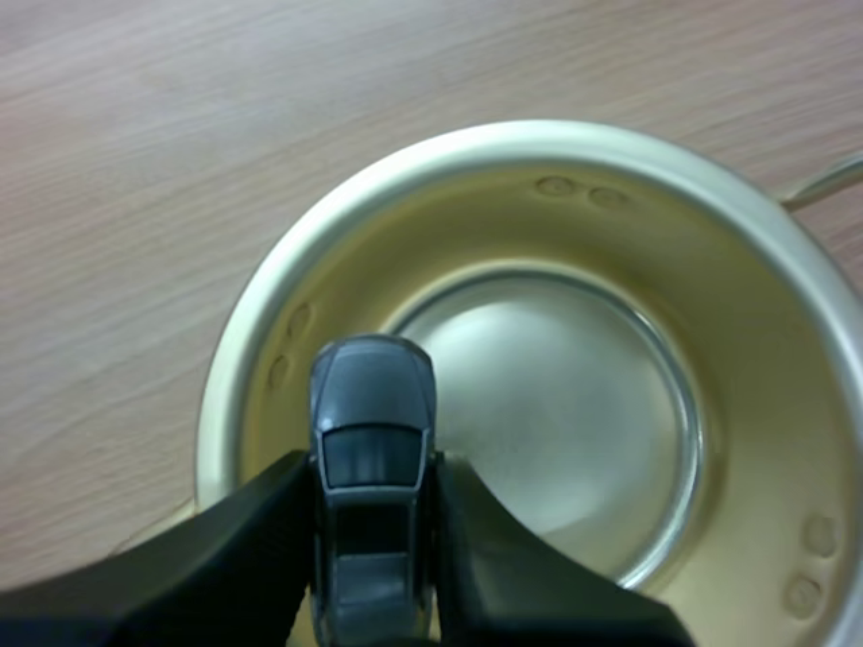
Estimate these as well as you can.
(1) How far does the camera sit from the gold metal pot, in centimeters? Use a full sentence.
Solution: In this image, the depth of the gold metal pot is roughly 18.0 cm.
